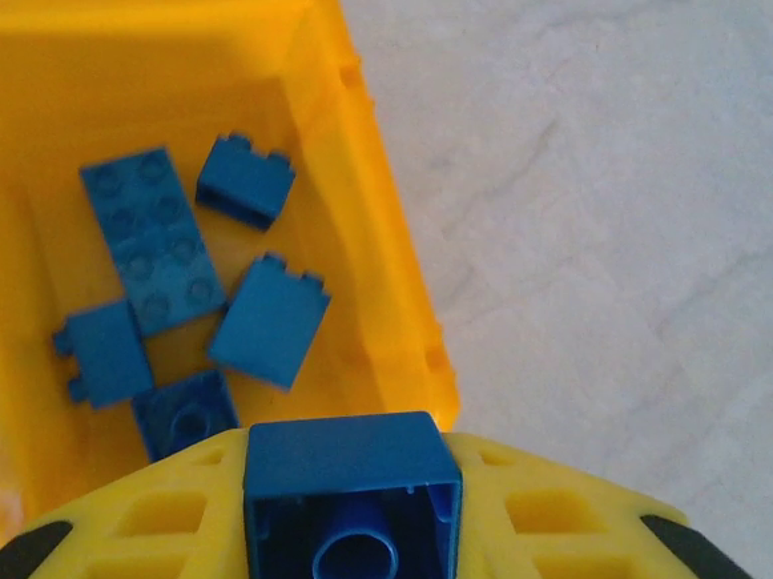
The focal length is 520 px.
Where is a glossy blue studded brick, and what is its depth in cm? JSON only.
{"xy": [100, 336], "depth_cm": 16.6}
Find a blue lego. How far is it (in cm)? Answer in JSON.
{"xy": [354, 497], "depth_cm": 7.3}
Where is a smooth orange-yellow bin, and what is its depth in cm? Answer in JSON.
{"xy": [53, 83], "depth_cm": 15.4}
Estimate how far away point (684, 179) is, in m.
0.302
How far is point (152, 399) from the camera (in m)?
0.175
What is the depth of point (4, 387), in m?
0.119
